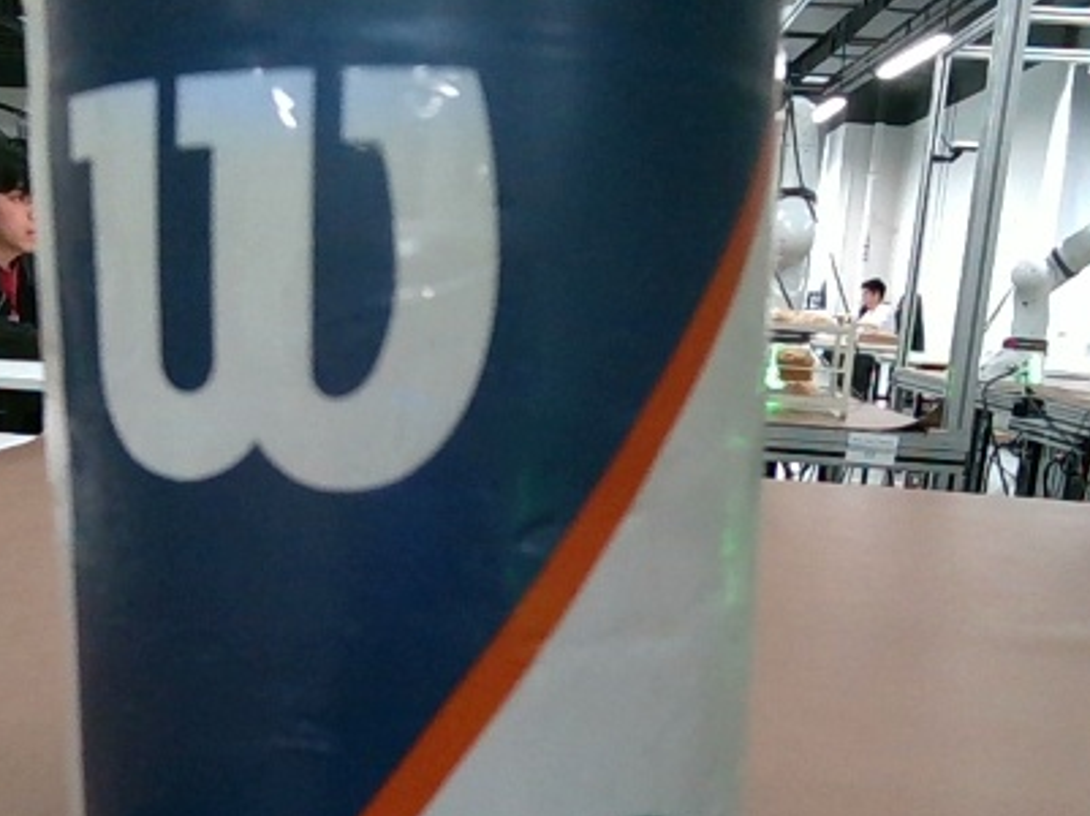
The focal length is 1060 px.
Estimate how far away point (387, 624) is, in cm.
8.3
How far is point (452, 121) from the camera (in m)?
0.077
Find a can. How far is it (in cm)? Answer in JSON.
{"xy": [422, 512], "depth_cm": 8.2}
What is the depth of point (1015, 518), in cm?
99.7
